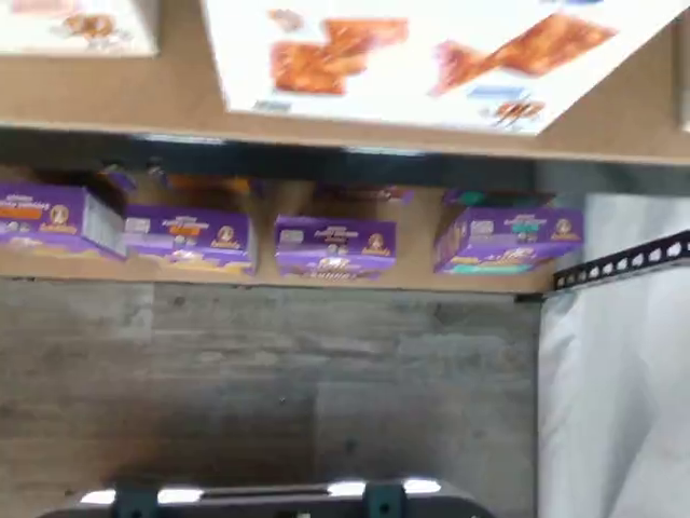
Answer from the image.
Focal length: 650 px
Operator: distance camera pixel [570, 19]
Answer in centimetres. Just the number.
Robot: 19.7
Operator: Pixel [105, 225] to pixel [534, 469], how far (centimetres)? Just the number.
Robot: 71.4
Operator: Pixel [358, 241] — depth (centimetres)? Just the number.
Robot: 74.7
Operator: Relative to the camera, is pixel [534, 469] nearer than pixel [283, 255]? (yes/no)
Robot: no
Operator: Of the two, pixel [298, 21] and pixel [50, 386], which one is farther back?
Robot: pixel [50, 386]
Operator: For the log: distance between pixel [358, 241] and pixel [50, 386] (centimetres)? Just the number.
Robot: 54.2
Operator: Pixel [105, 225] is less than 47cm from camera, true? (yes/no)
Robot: no
